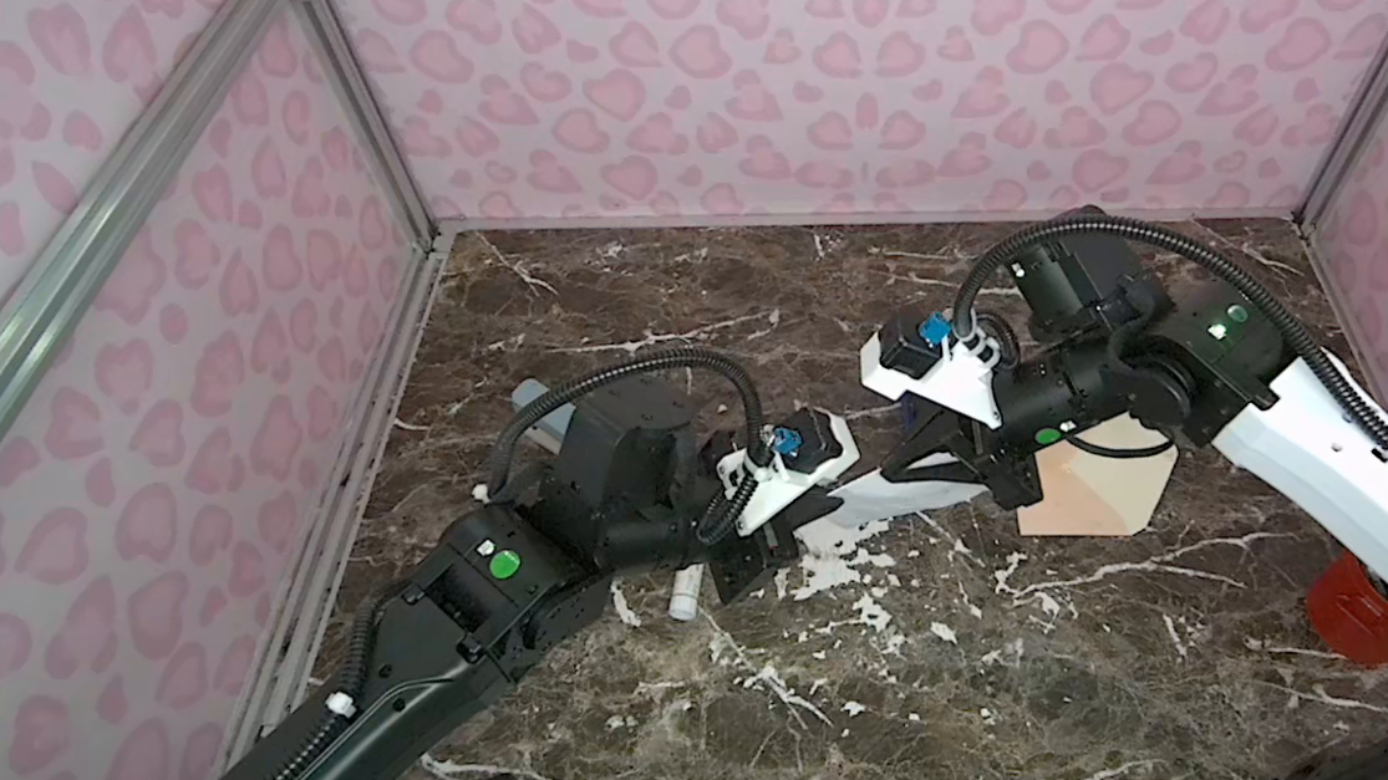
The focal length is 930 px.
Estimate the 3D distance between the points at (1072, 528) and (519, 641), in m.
0.630
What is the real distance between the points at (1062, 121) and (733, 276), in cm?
45.5
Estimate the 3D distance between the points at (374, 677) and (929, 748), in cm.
52.6
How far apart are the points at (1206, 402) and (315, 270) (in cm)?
94.8
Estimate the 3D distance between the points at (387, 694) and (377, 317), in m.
0.829
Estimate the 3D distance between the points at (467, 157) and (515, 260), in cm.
14.5
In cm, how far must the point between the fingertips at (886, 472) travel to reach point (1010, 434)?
10.9
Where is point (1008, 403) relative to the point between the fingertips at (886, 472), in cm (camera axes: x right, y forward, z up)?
7.2, -7.3, 5.7
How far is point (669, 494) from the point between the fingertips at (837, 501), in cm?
15.0
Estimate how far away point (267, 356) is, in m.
0.953
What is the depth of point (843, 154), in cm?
119.1
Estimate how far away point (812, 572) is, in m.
0.926
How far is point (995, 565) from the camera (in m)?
0.929
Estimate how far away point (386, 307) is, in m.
1.204
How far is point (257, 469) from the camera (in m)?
0.933
